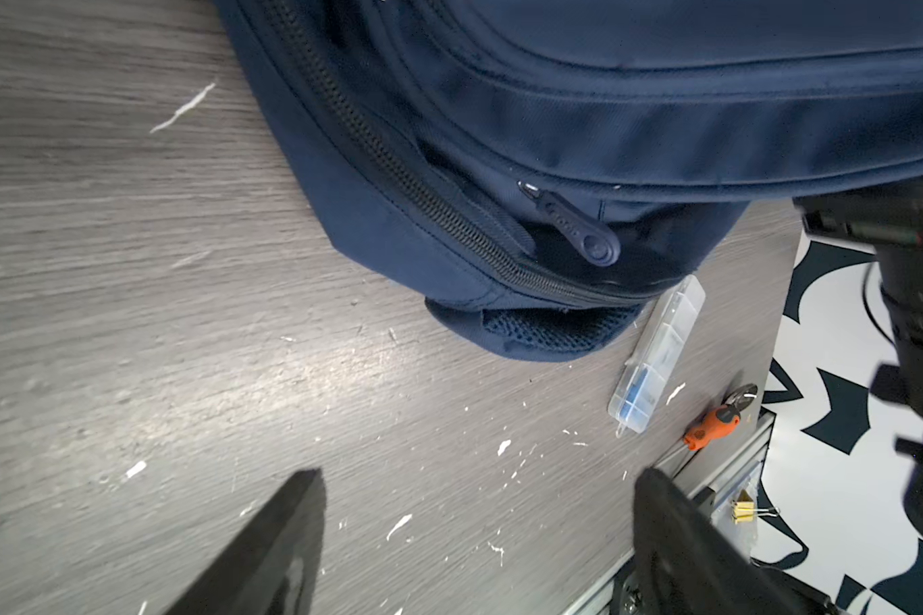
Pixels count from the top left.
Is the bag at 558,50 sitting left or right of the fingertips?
right
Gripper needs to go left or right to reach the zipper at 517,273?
right
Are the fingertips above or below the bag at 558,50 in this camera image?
below
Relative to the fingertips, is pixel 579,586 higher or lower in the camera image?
lower
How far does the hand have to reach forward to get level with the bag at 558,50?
about 7.4 cm
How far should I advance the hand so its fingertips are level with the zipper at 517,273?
about 7.5 cm
